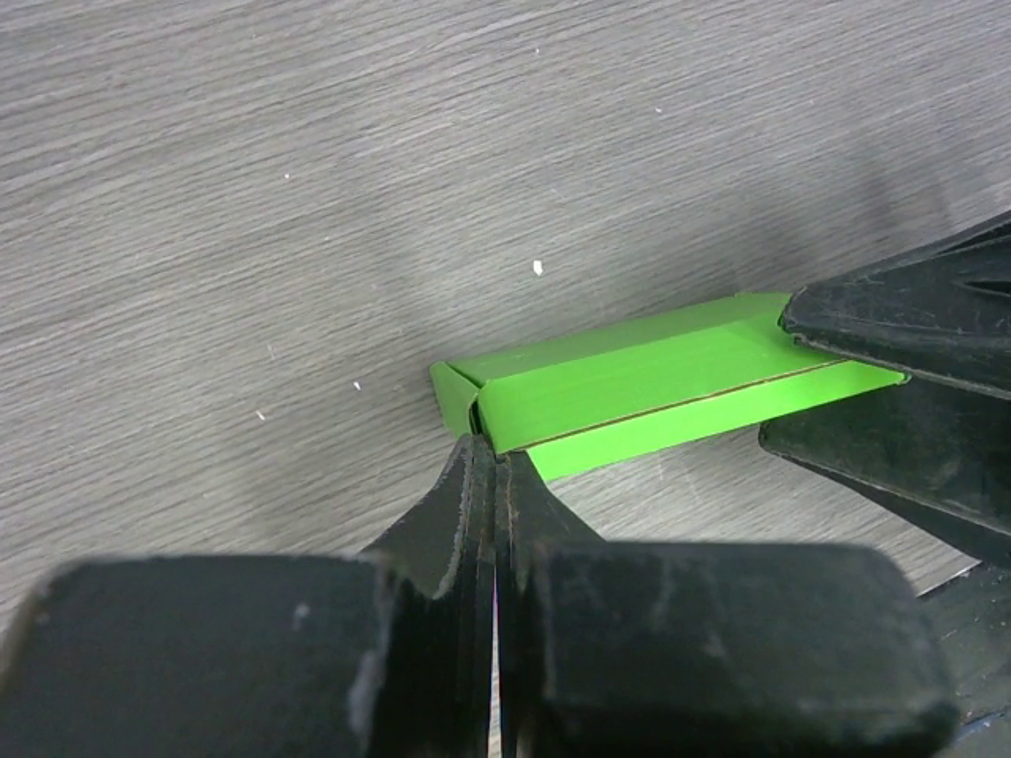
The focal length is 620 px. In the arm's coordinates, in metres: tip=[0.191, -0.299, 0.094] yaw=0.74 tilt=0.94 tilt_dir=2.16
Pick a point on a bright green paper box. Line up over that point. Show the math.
Bright green paper box: at (585, 401)
Where the gripper would land: (450, 442)
Error right in the image: about 0.021 m
Error up in the image: about 0.014 m
Image right, in the arm's axes = (cos(yaw), sin(yaw)) = (cos(0.74), sin(0.74)) = (0.738, 0.674)
Image up, in the arm's axes = (-sin(yaw), cos(yaw)) = (-0.674, 0.738)
Move = error right * image right + error up * image up = 0.021 * (0.738, 0.674) + 0.014 * (-0.674, 0.738) = (0.006, 0.024) m
Goal = tip + move = (0.191, -0.299) + (0.006, 0.024) = (0.197, -0.275) m
Length of the move = sqrt(0.006^2 + 0.024^2) = 0.025 m
Lined up before moving (within 0.02 m)? 0.025 >= 0.02, so no
